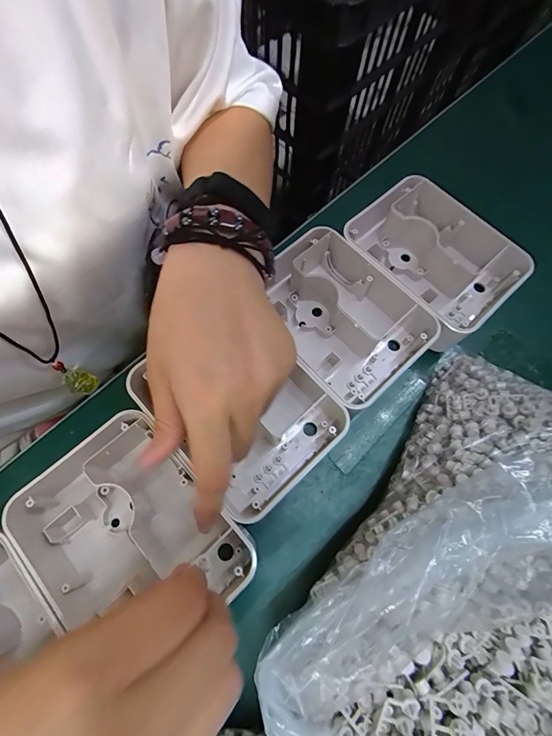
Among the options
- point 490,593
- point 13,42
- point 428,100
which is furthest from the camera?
point 428,100

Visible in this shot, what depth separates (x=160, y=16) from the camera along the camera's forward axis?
18.1 centimetres

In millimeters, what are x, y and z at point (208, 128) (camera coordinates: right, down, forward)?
(-49, -172, 254)

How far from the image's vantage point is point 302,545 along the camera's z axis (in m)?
0.241

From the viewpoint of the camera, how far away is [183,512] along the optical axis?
0.241m

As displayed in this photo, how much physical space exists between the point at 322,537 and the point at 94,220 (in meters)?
0.236

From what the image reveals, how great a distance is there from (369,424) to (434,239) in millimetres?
154

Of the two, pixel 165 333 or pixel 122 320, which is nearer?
pixel 165 333

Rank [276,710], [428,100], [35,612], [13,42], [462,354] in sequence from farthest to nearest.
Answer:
[428,100] > [462,354] > [35,612] > [276,710] > [13,42]

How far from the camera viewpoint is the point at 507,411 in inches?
8.28

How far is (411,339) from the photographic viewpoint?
0.915 ft

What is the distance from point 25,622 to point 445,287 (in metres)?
0.382

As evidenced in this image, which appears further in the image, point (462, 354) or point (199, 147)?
point (462, 354)

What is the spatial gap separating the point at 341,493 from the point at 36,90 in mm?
269

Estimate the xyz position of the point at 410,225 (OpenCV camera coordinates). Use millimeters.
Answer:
(110, -116, 289)

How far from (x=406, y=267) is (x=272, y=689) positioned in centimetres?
29.9

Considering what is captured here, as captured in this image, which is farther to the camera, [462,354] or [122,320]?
[462,354]

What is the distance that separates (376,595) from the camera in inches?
6.12

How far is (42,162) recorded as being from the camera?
0.497 ft

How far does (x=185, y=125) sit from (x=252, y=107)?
0.187 ft

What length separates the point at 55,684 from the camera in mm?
107

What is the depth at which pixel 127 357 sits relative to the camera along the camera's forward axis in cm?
28.9

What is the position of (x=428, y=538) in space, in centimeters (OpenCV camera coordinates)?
(6.5, 7.2, 15.0)
